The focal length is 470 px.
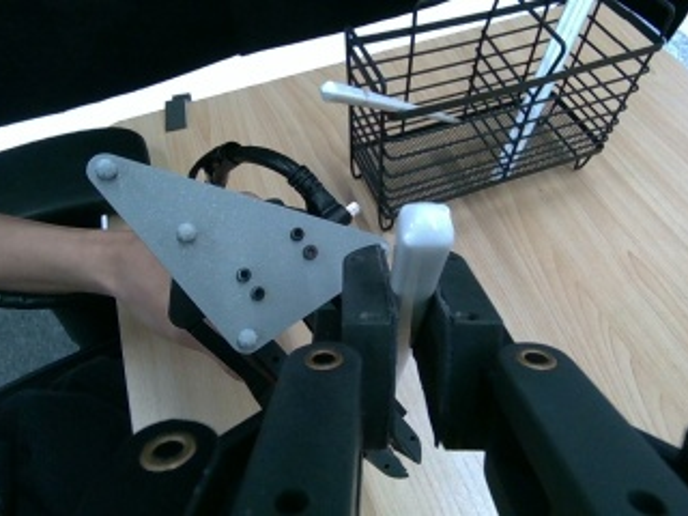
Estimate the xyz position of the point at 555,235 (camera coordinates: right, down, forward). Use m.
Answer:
(0.172, -0.018, 0.373)

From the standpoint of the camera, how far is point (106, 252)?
0.29 metres

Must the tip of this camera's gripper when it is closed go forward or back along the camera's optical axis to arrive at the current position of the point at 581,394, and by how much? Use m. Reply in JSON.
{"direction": "back", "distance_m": 0.050}

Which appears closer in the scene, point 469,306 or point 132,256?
point 469,306

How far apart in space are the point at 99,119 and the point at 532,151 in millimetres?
1248

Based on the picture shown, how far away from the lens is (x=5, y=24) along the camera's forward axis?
3.230 feet

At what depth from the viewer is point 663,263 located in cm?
35.4

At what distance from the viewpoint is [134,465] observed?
5.6cm

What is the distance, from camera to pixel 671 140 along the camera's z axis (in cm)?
42.5

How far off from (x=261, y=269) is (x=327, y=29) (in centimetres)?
131.5

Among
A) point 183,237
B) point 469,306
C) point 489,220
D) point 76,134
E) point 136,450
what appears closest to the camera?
point 136,450

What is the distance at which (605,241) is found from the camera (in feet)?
1.21

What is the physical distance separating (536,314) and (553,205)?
4.27 inches

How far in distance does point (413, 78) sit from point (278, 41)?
913mm

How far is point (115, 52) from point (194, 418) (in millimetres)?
1099

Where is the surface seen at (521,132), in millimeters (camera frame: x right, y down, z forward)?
(133, -94, 344)

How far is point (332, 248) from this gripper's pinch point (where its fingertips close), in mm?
52

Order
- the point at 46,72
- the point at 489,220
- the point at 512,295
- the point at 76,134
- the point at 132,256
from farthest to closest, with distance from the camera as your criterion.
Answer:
the point at 46,72 → the point at 76,134 → the point at 489,220 → the point at 512,295 → the point at 132,256

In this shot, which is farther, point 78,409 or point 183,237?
point 78,409

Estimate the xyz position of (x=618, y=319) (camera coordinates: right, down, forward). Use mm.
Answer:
(199, 44, 330)

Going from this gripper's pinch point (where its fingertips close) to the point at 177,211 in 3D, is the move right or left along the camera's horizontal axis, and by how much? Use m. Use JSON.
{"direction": "left", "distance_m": 0.063}

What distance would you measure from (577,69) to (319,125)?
242mm

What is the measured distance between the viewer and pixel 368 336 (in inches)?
3.08

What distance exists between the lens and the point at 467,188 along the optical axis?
39.6 centimetres

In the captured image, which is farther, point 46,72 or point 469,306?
point 46,72

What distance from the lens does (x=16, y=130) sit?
1278 millimetres

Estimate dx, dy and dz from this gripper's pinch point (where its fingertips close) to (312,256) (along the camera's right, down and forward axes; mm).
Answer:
(-23, -9, 47)
